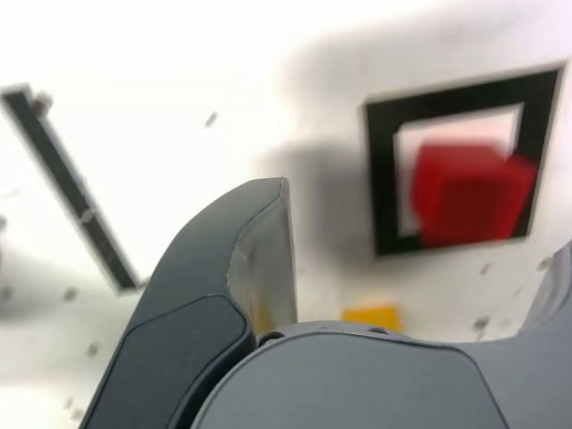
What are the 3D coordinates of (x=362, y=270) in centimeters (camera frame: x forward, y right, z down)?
(24.4, 5.2, 3.8)

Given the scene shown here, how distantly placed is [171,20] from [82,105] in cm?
6.9

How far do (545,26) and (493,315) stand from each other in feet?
0.63

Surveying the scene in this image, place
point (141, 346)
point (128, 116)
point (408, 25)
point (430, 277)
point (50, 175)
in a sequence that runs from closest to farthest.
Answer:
point (141, 346)
point (408, 25)
point (128, 116)
point (50, 175)
point (430, 277)

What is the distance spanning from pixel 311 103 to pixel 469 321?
204 millimetres

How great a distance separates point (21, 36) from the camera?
0.566 feet

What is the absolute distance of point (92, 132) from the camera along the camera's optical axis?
198 mm

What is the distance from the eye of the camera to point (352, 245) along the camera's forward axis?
0.764 feet

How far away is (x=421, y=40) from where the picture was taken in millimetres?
167

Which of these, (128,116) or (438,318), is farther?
(438,318)

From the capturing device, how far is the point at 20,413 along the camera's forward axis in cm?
36.8

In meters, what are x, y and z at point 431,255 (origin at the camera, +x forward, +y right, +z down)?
(0.235, 0.096, 0.027)

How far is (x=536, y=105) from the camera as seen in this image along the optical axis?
18.1cm

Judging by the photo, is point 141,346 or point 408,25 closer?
point 141,346

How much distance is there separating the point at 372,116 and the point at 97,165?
6.32 inches

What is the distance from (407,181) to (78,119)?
18.8cm

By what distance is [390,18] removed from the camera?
0.16 m

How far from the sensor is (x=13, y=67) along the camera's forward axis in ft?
0.59

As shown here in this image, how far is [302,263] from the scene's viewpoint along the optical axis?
0.24 metres

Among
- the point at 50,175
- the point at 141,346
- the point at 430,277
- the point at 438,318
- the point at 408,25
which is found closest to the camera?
the point at 141,346

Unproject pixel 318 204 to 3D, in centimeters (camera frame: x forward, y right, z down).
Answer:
(21.8, 2.0, -0.6)

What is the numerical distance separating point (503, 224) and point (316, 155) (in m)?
0.10

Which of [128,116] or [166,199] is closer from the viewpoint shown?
[128,116]
